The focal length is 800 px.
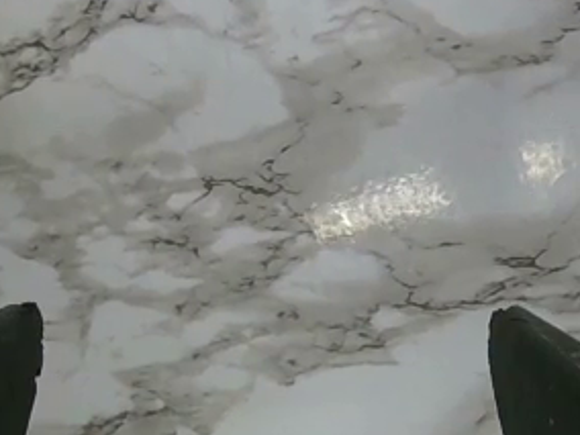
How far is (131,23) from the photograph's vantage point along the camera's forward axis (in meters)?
0.286

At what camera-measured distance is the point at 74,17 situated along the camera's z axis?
0.289 metres

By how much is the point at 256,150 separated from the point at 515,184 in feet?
0.304

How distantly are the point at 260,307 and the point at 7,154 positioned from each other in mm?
116

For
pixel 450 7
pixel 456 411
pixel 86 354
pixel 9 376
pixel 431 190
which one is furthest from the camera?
pixel 86 354

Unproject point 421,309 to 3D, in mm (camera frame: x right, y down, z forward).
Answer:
(50, 35, 301)

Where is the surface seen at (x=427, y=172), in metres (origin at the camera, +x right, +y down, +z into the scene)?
(0.049, -0.016, 0.282)

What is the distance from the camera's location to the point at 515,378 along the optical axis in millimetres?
130

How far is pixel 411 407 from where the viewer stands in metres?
0.316

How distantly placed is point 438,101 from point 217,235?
97 mm

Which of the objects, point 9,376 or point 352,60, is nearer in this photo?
point 9,376

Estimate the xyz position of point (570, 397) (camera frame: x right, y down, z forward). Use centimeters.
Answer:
(3.6, 2.3, 10.3)

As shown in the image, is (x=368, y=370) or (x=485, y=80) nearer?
(x=485, y=80)

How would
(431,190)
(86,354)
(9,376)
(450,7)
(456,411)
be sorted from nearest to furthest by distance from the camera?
1. (9,376)
2. (450,7)
3. (431,190)
4. (456,411)
5. (86,354)

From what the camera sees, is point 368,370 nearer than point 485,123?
No

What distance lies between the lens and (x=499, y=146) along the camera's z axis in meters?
0.274

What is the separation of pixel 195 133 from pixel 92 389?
0.415 feet

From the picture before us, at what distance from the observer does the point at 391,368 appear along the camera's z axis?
0.312 metres

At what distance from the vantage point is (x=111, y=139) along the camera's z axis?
303mm

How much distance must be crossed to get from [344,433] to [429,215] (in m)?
0.101

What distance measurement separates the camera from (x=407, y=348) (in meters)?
0.307

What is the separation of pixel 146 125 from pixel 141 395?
0.118 meters

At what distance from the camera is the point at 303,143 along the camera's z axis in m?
0.288
